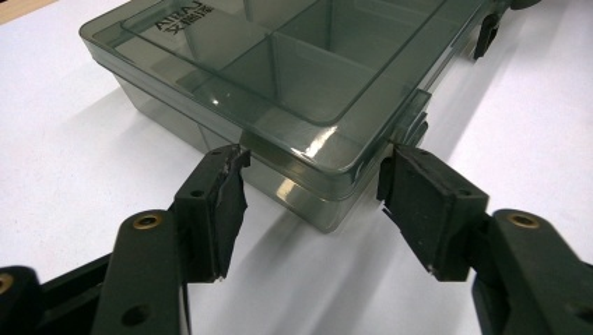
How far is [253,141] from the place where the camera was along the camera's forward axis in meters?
0.091

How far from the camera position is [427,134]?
14.9 centimetres

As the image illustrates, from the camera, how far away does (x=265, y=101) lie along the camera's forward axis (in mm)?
95

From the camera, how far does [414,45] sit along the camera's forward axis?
0.109 meters

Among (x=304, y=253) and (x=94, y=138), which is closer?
(x=304, y=253)

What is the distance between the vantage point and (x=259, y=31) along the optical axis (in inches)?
4.84

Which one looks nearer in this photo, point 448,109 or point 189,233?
point 189,233

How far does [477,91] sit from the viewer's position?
6.54 inches

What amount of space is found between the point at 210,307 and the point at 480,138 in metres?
0.141

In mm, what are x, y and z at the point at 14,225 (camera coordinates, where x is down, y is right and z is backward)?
(24, -119, -127)

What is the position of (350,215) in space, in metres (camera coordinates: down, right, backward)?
(0.020, 0.022, -0.125)

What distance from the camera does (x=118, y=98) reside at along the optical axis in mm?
173

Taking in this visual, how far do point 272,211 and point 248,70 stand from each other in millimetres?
57

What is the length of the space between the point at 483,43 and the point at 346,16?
83mm

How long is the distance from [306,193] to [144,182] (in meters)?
0.085

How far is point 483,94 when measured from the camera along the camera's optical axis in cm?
16.5

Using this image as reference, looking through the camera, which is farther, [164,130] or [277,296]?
[164,130]
